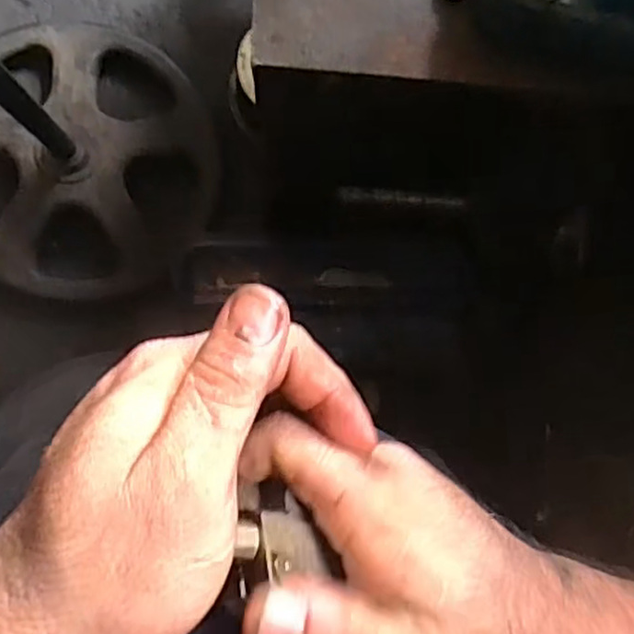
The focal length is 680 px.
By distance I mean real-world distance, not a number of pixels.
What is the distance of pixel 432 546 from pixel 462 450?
44.82 inches

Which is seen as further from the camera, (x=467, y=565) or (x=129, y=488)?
(x=467, y=565)

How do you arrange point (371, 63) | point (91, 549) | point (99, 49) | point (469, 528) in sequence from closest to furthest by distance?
point (91, 549), point (469, 528), point (371, 63), point (99, 49)

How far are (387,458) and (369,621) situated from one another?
0.060 m

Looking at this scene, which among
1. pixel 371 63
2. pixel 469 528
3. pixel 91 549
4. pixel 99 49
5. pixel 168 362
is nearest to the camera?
pixel 91 549

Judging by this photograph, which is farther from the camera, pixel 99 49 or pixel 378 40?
pixel 99 49

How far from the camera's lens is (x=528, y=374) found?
133.1 cm

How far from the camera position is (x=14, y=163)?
49.28 inches

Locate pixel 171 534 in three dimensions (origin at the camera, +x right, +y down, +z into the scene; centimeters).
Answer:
(-3.6, 5.5, 17.5)

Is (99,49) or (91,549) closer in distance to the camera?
(91,549)

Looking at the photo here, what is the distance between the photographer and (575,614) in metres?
0.231

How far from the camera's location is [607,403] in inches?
51.48

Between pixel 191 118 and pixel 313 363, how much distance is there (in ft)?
3.726

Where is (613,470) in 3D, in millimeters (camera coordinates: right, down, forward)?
(604, 314, 1320)

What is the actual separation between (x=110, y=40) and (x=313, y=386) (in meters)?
1.217

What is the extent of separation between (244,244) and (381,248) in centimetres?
22.5

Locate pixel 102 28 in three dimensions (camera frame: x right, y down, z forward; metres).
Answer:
(-0.376, -0.515, 1.283)

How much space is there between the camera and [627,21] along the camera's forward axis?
1.595ft

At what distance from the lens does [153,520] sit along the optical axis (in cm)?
17.4

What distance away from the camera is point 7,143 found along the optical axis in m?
1.247

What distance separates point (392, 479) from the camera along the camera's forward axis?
219 mm

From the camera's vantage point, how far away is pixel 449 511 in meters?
0.225

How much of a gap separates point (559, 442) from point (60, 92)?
1.128 metres
